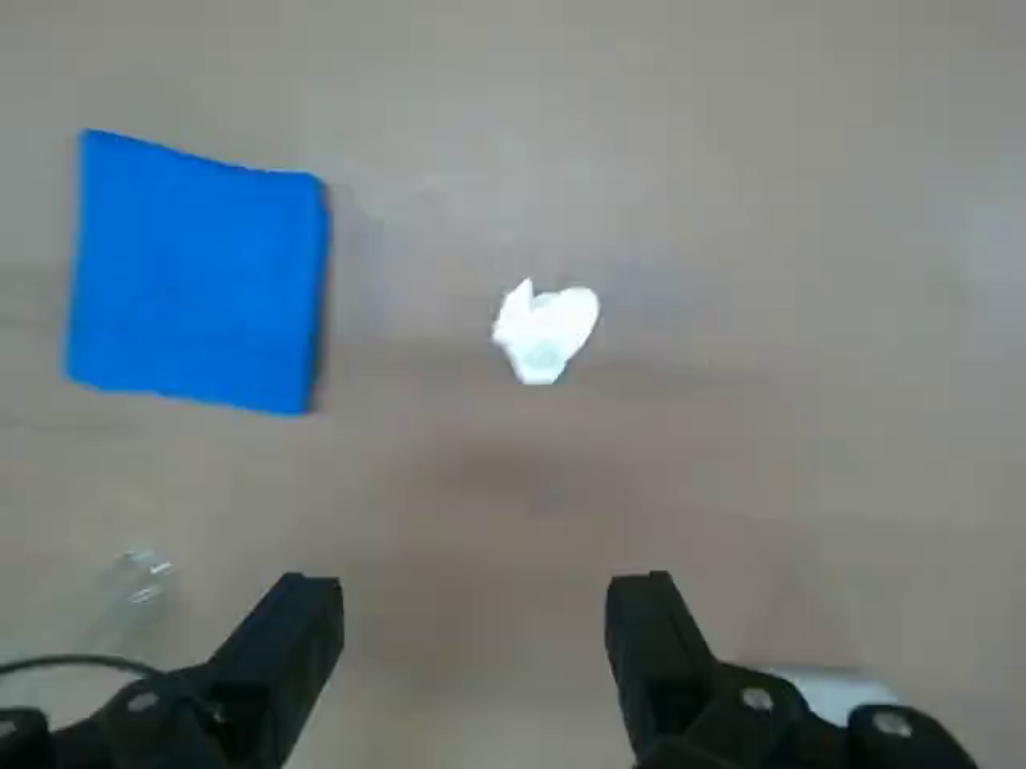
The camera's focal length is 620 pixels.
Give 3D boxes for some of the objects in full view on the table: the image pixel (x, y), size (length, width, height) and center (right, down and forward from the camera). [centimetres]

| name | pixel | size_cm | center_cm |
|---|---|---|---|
| blue cloth | [199, 279] | [18.7, 18.5, 2.4] | [-24.0, -8.0, 48.2] |

